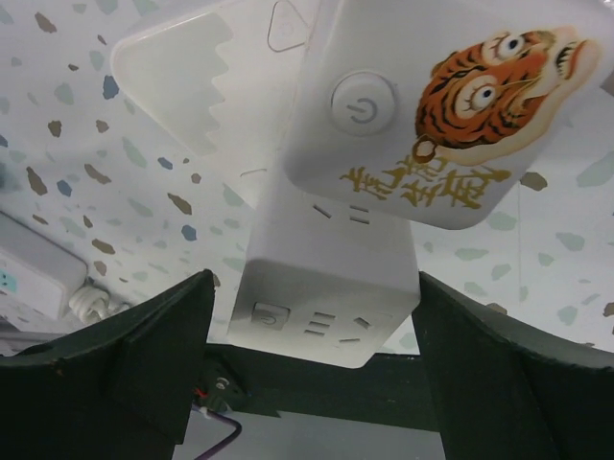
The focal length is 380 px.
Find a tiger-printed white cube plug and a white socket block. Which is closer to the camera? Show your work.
Tiger-printed white cube plug: pixel (432, 105), depth ≈ 7.5 cm
White socket block: pixel (326, 278), depth ≈ 11.9 cm
Compare the depths: 7.5 < 11.9
Closer: tiger-printed white cube plug
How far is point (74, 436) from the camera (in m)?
0.068
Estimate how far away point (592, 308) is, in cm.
21.2
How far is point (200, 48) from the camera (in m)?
0.129
